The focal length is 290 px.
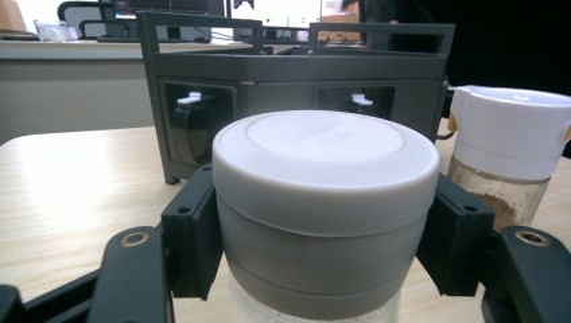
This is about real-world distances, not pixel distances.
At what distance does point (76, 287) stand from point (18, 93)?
1.741 m

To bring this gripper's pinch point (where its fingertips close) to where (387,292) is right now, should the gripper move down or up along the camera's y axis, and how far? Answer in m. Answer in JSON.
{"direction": "down", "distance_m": 0.025}

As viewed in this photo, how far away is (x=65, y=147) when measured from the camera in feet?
1.482

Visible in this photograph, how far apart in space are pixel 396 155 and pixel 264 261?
40 mm

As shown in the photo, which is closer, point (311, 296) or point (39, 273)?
point (311, 296)

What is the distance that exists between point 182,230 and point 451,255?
66 mm

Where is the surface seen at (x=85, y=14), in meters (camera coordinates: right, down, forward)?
(-1.396, -1.034, 2.025)

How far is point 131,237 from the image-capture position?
6.8 centimetres

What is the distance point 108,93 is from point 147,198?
1.397 meters

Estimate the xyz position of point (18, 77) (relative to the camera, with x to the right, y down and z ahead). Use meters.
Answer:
(-1.185, -0.376, 1.289)

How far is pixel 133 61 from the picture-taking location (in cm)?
142.7

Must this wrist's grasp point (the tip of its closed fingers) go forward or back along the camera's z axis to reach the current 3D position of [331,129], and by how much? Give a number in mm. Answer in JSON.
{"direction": "back", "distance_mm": 27}

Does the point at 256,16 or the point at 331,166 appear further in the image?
the point at 256,16

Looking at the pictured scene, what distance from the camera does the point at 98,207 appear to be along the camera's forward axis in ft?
0.977

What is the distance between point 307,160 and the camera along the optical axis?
0.067 m

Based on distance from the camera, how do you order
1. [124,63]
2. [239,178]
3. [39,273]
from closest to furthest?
[239,178] → [39,273] → [124,63]

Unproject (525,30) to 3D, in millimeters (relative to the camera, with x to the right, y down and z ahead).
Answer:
(965, -531, 1168)

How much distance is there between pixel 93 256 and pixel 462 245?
0.261 m

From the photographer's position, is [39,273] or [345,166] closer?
[345,166]

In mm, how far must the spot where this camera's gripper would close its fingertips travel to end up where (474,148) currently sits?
207

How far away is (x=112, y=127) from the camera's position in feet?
4.970

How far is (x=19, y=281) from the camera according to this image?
206 mm

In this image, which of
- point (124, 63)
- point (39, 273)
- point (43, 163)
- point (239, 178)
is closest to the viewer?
point (239, 178)

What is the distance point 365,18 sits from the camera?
61.77 inches

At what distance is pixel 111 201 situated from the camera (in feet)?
1.014

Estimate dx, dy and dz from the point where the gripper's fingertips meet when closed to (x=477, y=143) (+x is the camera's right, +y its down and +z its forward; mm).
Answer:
(154, -23, 134)

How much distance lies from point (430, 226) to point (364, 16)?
181.0cm
